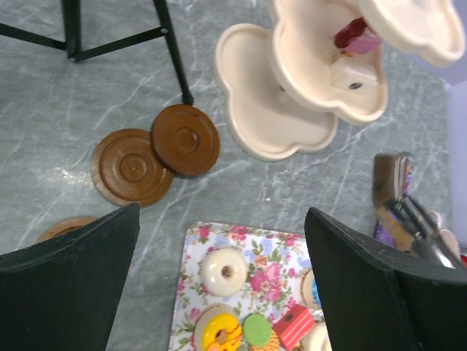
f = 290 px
Q: Starting a slow downward pan at the top of the picture, which would a viewer see before the other: the green macaron or the white-iced toy doughnut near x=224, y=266?
A: the white-iced toy doughnut
Q: Are both of these false from the camera's view: 'the green macaron is right of the gripper' and 'the gripper is left of the green macaron'?
A: no
